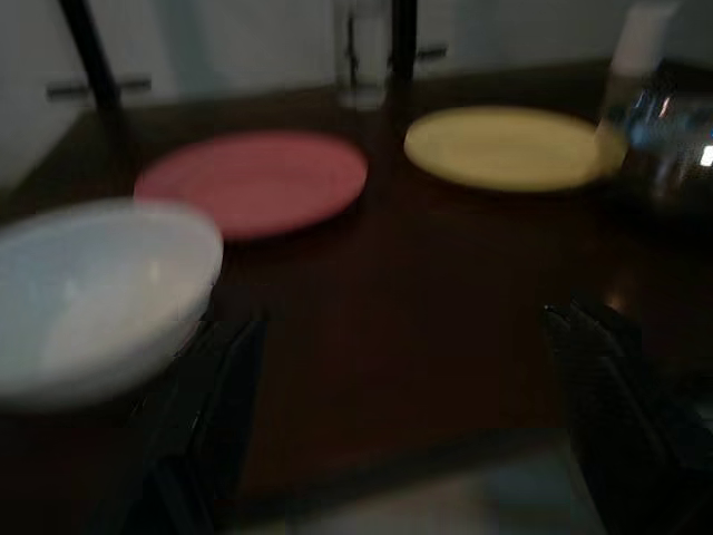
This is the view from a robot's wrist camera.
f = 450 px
which is deeper the spot at <622, 144> or the white bowl located at <101, 290> the spot at <622, 144>
Of the two, the spot at <163, 459> and the spot at <563, 327>, which one is farther back? the spot at <563, 327>
Estimate the distance from the camera to the spot at <329, 159>. 460 millimeters
What's the 3D distance the spot at <329, 159> to the spot at <563, 327>? 387 millimeters
